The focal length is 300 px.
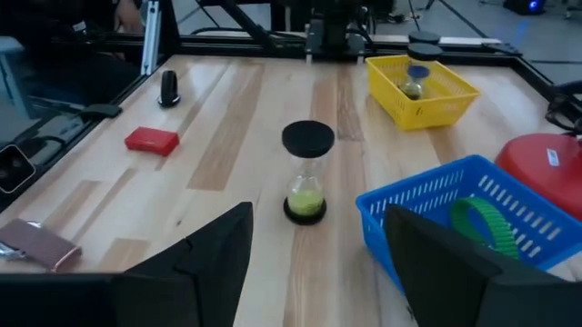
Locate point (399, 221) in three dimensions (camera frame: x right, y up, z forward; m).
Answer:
(0.034, -0.017, 0.092)

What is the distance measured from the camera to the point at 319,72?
589 mm

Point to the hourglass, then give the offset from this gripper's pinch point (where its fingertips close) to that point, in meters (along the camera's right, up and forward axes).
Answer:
[307, 173], offset (0.005, 0.012, 0.164)

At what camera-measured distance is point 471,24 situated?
3452 mm

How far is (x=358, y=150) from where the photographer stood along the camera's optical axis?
1.313 feet

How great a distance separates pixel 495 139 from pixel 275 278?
1.210ft

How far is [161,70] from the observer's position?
0.601 metres

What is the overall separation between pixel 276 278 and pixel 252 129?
23.9 cm

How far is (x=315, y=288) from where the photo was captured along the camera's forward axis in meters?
0.255

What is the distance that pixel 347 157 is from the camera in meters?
0.389

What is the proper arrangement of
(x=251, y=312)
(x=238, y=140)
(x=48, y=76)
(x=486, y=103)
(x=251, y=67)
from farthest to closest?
(x=48, y=76) > (x=251, y=67) > (x=486, y=103) > (x=238, y=140) > (x=251, y=312)

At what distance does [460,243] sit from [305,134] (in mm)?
194

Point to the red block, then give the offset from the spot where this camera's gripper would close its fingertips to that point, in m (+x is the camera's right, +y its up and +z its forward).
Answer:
[152,141], offset (-0.195, 0.051, 0.283)

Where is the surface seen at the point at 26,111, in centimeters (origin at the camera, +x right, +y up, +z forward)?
(-109.6, 22.6, 121.7)

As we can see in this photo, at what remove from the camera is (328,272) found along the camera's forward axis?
0.267 meters

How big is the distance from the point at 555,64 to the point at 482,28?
100.0 centimetres

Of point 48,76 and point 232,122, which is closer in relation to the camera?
point 232,122

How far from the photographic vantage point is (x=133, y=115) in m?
0.470

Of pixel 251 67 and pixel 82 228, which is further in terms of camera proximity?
pixel 251 67

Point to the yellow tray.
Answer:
(451,95)
